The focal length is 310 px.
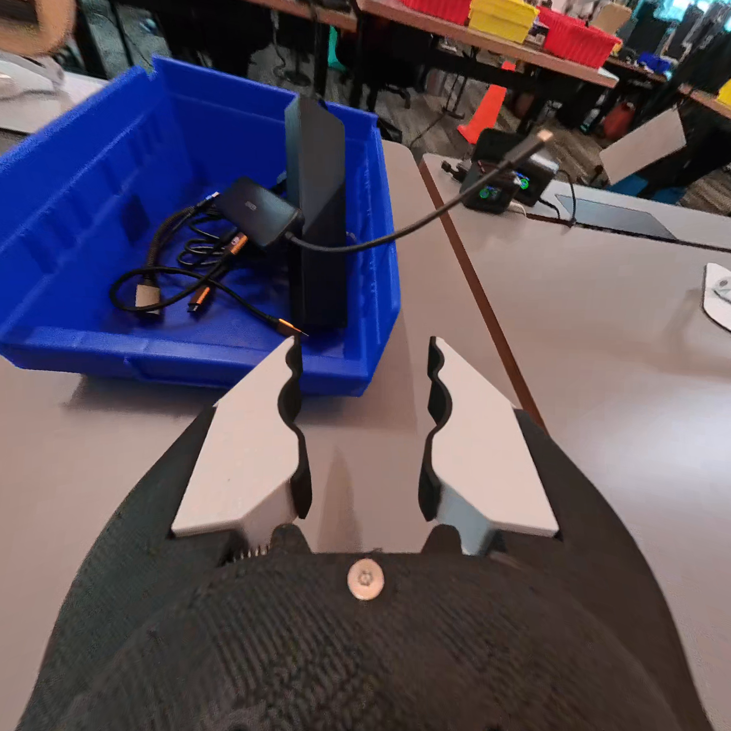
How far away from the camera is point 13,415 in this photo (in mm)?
187

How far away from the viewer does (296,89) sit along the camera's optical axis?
2.56 m

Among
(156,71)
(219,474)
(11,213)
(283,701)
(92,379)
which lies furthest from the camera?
(156,71)

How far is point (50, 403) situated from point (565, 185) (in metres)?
0.86

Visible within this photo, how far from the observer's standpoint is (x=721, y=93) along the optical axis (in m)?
1.97

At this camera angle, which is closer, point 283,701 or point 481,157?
point 283,701

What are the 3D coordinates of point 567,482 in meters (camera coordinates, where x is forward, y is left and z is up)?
(0.069, -0.046, -0.026)

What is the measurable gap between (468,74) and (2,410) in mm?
1921

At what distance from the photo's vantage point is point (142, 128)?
262 mm

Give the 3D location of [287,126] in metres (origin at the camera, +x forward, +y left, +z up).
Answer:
(0.241, 0.061, 0.187)

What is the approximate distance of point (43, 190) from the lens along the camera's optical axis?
0.18 metres

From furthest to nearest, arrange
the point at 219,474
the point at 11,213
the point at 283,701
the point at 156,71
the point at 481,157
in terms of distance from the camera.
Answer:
the point at 481,157 → the point at 156,71 → the point at 11,213 → the point at 219,474 → the point at 283,701

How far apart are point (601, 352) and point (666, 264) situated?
1.139 ft

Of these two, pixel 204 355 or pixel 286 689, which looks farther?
pixel 204 355

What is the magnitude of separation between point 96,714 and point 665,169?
3.46m

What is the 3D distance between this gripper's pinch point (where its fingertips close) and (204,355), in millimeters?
99

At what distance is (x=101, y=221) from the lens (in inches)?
8.75

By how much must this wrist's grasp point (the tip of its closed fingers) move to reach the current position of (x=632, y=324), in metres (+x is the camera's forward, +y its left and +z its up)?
(0.253, -0.354, 0.039)

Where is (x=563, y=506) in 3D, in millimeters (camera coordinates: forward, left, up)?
(64, -41, -30)

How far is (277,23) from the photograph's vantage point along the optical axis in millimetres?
1172

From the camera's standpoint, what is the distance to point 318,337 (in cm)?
26.9

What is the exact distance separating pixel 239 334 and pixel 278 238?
8.5cm

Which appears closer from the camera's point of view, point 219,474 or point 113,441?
point 219,474

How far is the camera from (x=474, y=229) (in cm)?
45.2

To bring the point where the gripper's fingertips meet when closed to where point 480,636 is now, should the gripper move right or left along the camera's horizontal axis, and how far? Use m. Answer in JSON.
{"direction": "right", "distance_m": 0.016}

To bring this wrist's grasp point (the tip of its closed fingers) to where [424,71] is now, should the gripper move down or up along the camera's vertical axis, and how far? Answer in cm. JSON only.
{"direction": "up", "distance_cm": 182.4}

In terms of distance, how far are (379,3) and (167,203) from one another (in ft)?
4.70
